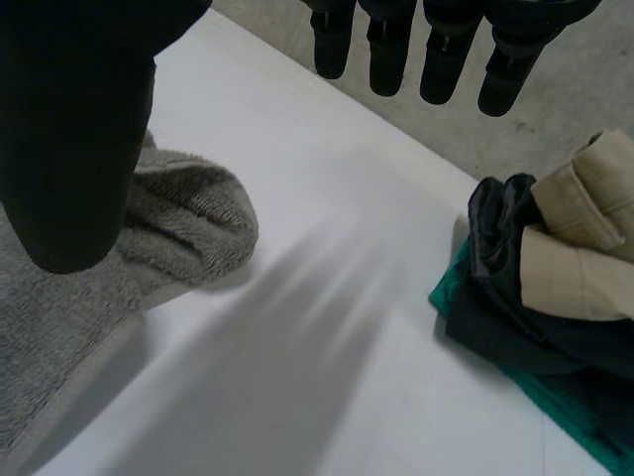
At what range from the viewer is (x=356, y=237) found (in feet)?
1.20

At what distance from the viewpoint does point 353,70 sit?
2.246ft

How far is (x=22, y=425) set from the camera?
155 millimetres

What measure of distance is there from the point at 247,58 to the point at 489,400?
1.858ft

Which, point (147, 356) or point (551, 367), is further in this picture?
point (551, 367)

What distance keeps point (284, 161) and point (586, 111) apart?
46.2cm

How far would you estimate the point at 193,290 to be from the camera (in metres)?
0.24

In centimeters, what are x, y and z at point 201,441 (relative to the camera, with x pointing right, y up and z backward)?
(-5.3, -9.8, -18.4)

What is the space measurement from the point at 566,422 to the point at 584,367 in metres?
0.06

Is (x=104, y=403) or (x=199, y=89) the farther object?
(x=199, y=89)

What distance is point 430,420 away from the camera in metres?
0.25

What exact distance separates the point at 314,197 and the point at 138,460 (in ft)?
0.87

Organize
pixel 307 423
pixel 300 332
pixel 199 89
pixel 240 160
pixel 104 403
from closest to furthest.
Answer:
pixel 104 403
pixel 307 423
pixel 300 332
pixel 240 160
pixel 199 89

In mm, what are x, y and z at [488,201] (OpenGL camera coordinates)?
(171, 32, -380)

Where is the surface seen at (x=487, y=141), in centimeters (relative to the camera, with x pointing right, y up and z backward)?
(28.4, 15.3, -63.4)

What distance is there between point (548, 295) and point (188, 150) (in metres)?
0.30

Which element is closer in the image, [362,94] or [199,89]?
[199,89]

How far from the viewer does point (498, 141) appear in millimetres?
627

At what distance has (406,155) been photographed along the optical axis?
59.7cm

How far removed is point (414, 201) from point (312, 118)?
0.18m

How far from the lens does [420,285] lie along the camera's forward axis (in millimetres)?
354

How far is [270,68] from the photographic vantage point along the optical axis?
0.62 metres

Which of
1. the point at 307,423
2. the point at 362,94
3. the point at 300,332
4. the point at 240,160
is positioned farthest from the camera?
the point at 362,94
